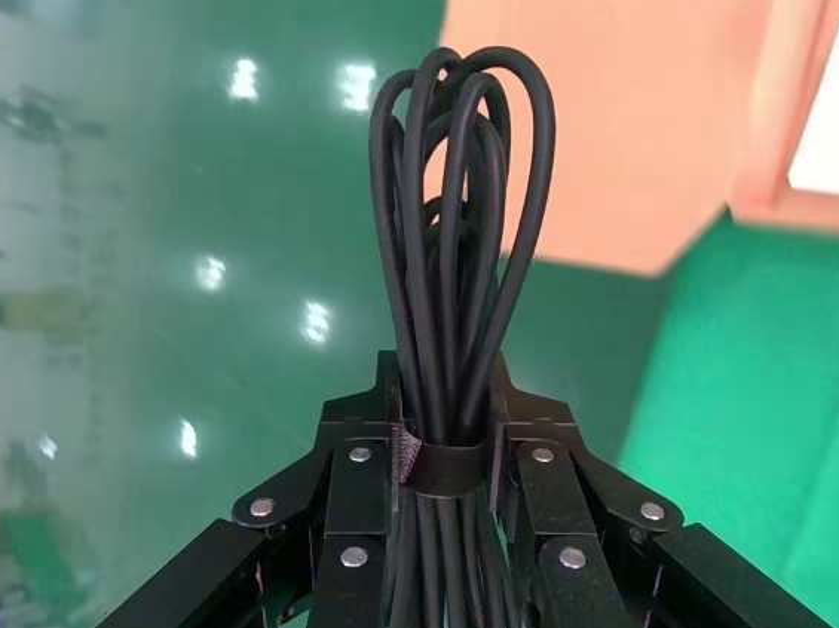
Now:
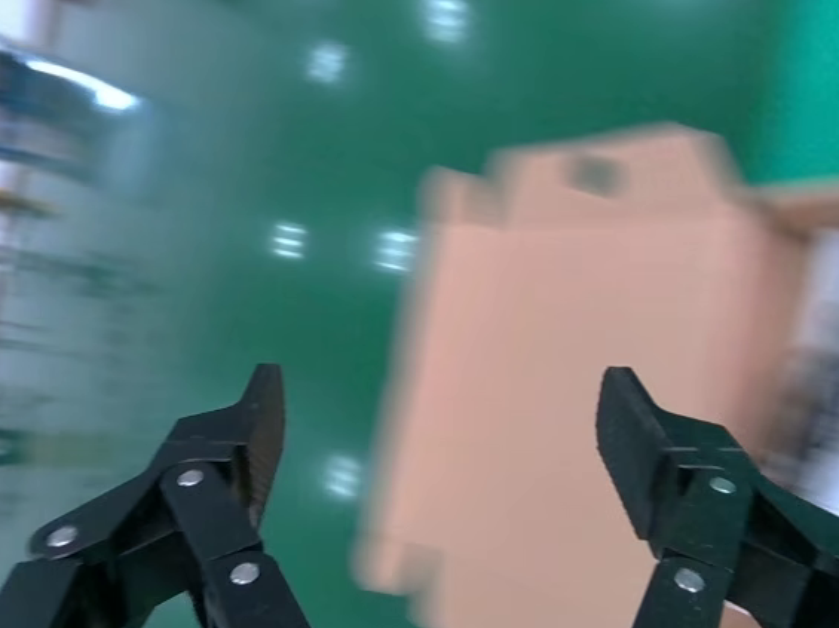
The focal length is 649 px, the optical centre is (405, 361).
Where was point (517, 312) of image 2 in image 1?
out of view
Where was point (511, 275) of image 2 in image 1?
out of view
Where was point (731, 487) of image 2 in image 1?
on the gripper
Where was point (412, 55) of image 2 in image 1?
out of view
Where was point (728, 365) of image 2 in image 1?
out of view
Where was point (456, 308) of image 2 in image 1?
out of view
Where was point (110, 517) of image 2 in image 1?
on the gripper
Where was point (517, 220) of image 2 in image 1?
out of view
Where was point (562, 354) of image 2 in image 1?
out of view
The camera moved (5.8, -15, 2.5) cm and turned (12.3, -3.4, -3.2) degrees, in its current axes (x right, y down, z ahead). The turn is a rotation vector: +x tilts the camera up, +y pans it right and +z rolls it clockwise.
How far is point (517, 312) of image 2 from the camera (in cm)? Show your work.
Same point in image 1: out of view, so can't triangulate
Depth by eye ≈ 41.9 cm
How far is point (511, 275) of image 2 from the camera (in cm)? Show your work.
Same point in image 1: out of view, so can't triangulate
Depth by eye ≈ 42.8 cm
